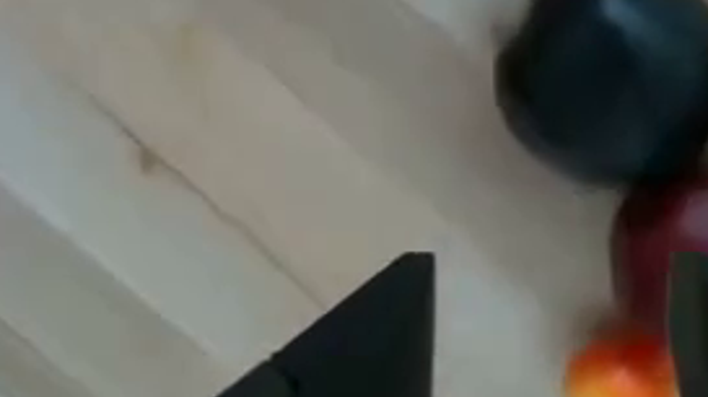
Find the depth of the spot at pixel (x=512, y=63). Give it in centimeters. Around 19.5 centimetres.
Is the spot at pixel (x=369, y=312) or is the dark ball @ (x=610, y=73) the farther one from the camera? The dark ball @ (x=610, y=73).
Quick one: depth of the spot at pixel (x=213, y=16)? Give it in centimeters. Around 25.5 centimetres.
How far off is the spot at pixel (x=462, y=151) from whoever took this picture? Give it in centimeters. Around 23.9 centimetres.
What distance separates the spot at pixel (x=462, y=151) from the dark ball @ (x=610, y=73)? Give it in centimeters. Around 6.5 centimetres.
